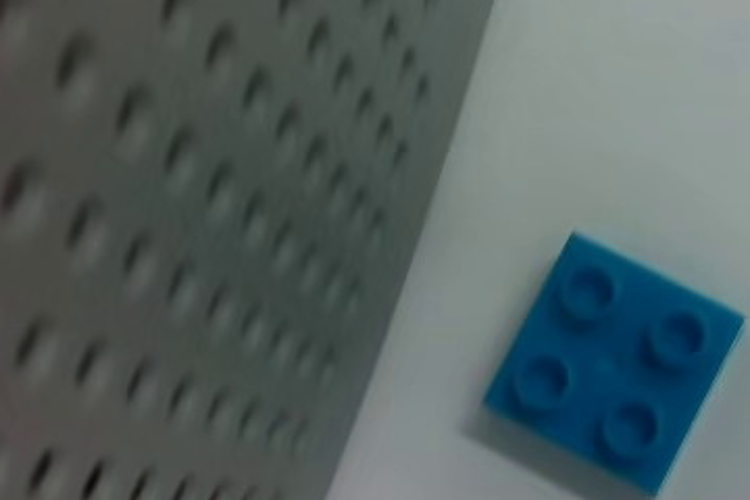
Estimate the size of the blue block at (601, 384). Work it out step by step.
Actual size ≈ 3.1 cm
Endpoints: (569, 448), (657, 275)
Apparent size = √((657 − 569)² + (448 − 275)²) = 194 px
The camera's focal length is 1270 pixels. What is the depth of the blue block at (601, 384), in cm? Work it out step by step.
Depth = focal length × actual size / apparent size = 1270 × 3.1 / 194 = 20.3 cm
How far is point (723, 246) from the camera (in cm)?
21.0
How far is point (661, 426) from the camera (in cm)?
19.3
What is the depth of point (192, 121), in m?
0.119
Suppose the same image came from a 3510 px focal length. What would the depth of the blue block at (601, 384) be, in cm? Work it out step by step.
Depth = focal length × actual size / apparent size = 3510 × 3.1 / 194 = 56.1 cm
